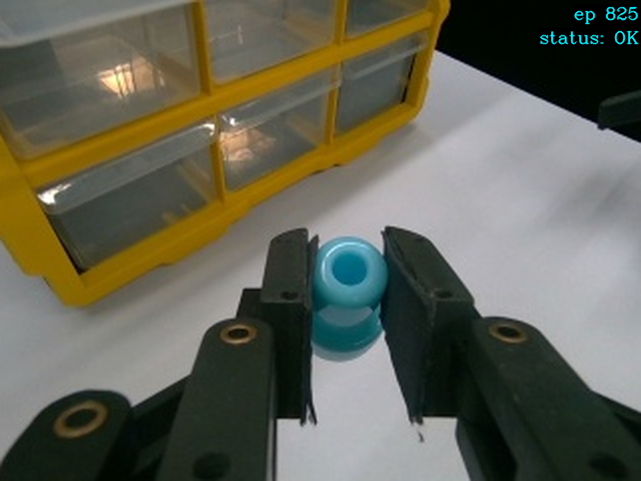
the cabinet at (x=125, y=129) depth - 246 millimeters.
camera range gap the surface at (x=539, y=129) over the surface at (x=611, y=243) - 112 millimeters.
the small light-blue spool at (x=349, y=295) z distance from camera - 90 millimeters.
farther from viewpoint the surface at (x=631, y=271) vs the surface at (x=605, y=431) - The surface at (x=631, y=271).
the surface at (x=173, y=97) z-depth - 263 millimeters.
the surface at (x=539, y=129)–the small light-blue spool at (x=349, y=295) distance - 496 millimeters.
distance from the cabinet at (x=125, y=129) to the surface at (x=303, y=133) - 167 millimeters.
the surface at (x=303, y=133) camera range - 378 millimeters.
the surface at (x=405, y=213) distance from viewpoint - 392 millimeters.
